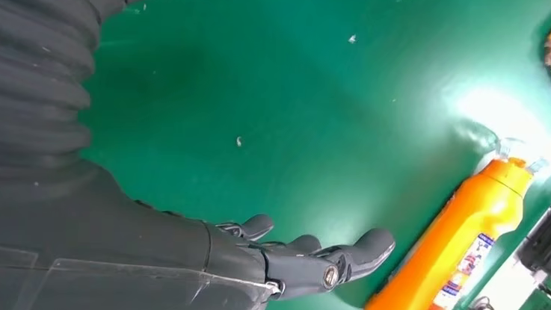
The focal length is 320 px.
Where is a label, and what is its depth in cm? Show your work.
Location: (477, 252)
Opposite edges: (440, 306), (487, 236)
Apparent size = √((487 − 440)² + (306 − 236)²) = 84 px
True size ≈ 9.7 cm
Depth = focal length × true size ÷ apparent size = 320 × 9.7 ÷ 84 = 37.0 cm
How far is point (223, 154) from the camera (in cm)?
21.2
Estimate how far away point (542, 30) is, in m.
0.344
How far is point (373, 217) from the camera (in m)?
0.336
